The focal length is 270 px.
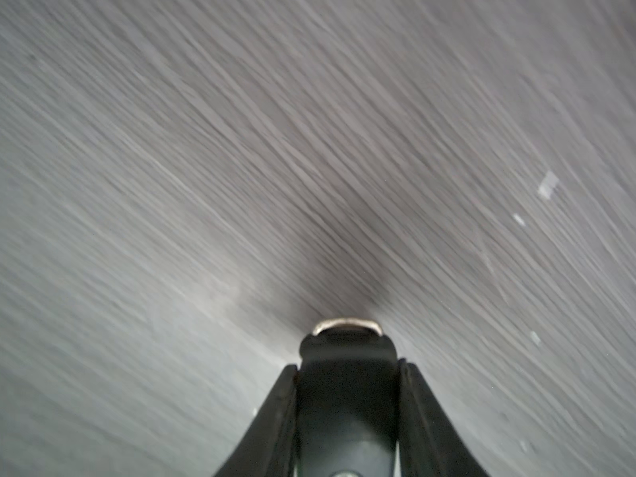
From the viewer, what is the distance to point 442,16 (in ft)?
0.30

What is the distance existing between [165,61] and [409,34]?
0.09 metres

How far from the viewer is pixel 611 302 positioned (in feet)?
0.38

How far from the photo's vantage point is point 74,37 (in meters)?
0.09

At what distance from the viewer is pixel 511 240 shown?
0.11 m

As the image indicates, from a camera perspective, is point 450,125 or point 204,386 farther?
point 204,386

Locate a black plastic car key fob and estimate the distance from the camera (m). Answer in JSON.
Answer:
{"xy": [346, 371], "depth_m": 0.075}

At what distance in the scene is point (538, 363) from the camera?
12.2 centimetres

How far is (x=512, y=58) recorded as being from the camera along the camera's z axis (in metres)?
0.10

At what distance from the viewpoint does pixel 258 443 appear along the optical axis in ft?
0.21

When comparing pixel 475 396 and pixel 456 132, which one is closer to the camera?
pixel 456 132

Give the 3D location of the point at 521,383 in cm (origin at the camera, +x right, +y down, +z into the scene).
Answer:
(10.0, 6.7, 12.4)

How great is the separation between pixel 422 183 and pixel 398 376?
6.7 centimetres

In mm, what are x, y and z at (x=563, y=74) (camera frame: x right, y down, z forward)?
(99, -62, 96)

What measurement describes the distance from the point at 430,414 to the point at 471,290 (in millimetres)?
64

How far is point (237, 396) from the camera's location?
12.2cm

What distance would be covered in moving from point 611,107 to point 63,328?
23.7 centimetres
